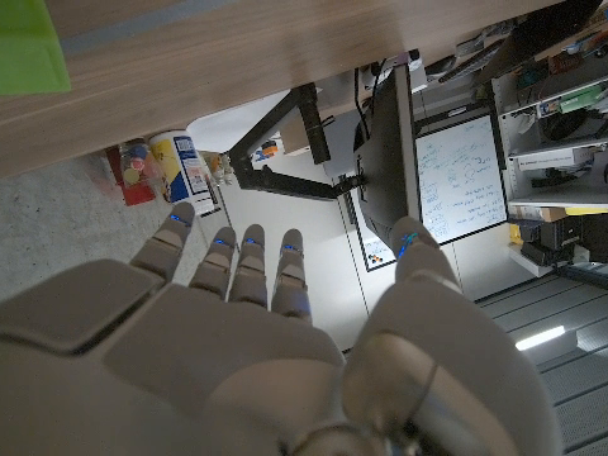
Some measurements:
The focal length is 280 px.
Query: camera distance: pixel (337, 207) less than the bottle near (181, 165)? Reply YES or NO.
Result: NO.
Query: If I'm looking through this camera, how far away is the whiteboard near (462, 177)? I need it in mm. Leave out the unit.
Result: 2026
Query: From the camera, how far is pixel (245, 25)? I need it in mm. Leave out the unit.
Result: 278
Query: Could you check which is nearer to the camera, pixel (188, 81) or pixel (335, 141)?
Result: pixel (188, 81)
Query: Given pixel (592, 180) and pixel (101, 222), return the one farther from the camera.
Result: pixel (592, 180)
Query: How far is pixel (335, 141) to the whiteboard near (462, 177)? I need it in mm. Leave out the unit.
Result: 1174
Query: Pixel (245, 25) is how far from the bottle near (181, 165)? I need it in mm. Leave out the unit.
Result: 527
